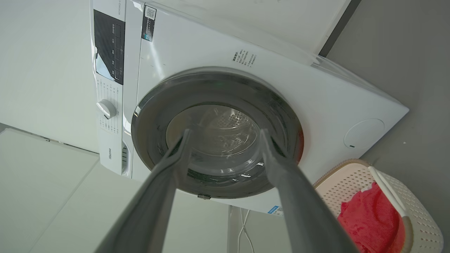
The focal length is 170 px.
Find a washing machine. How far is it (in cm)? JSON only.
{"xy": [190, 76], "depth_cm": 36.8}
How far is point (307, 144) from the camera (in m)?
0.52
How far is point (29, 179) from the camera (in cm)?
107.8
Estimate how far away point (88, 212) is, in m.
1.04
